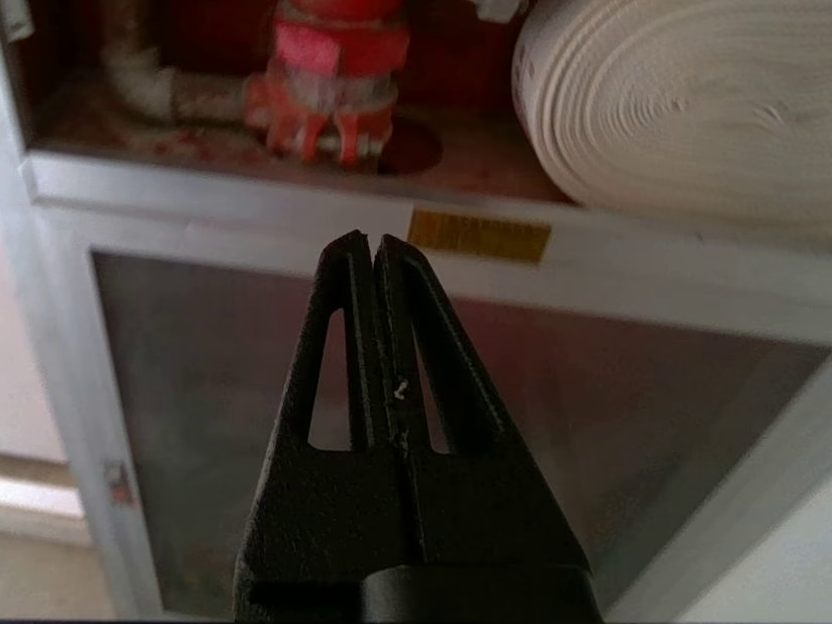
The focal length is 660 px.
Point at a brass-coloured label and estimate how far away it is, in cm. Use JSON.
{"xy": [479, 235], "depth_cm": 44.0}
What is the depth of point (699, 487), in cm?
59.1
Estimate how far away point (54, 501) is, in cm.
114.8
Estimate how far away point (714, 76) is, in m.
0.40
